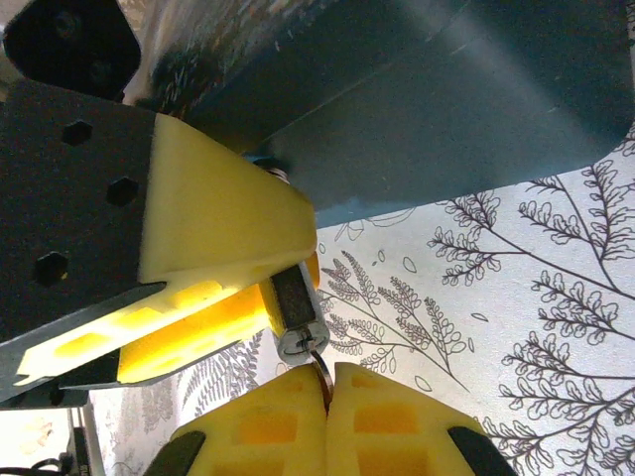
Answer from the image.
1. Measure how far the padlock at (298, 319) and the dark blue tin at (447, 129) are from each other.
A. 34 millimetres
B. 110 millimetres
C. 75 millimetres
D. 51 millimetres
D
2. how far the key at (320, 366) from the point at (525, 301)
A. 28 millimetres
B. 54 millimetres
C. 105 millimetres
B
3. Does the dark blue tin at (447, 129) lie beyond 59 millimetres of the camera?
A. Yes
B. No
A
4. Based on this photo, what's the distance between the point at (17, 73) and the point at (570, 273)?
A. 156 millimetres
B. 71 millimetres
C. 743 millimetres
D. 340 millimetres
A
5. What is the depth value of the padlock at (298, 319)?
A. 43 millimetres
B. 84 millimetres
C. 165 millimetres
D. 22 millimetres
B
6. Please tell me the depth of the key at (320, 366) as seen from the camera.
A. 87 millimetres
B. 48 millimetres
A
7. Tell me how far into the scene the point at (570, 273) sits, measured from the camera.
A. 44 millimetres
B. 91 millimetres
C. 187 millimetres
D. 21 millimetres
B
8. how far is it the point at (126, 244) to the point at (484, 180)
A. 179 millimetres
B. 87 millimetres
B
